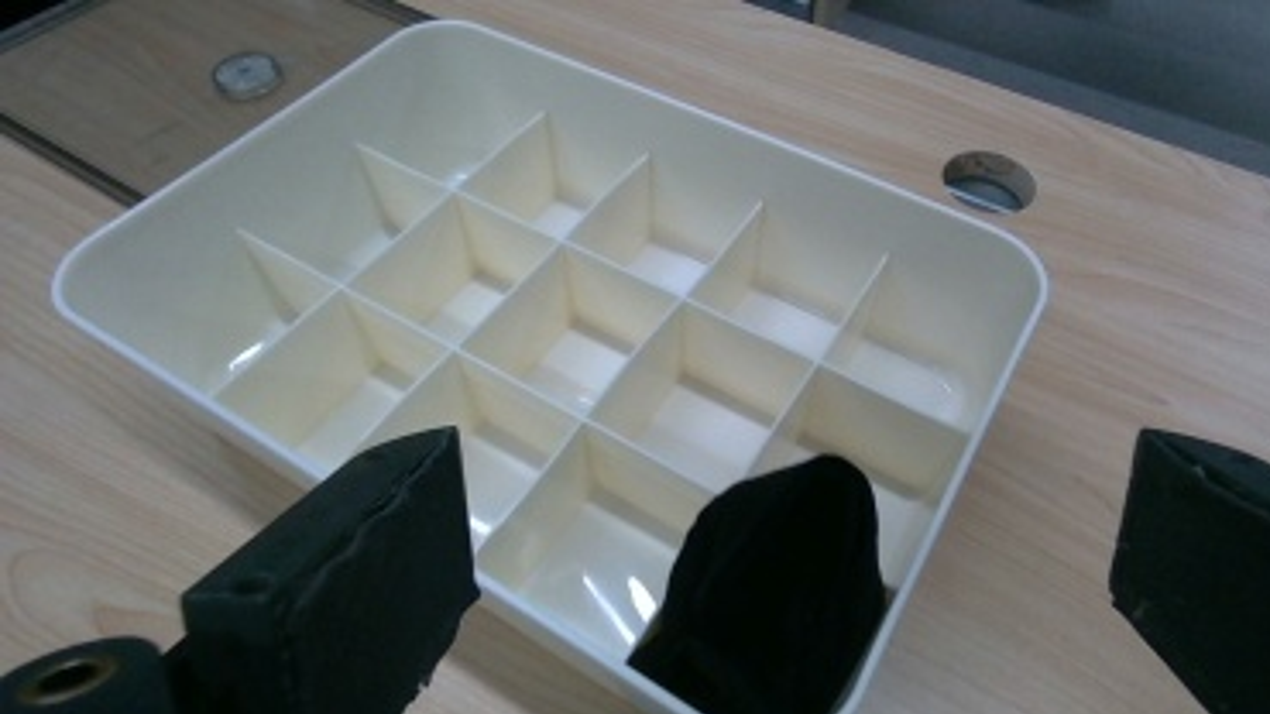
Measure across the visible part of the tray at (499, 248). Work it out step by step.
True size: about 30.2 cm
Edge pixels: (181, 179), (935, 528)
Apparent size = sqrt((935 - 181)^2 + (528 - 179)^2) = 831 px
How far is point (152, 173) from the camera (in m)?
0.380
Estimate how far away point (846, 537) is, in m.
0.207
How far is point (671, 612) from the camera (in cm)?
21.7
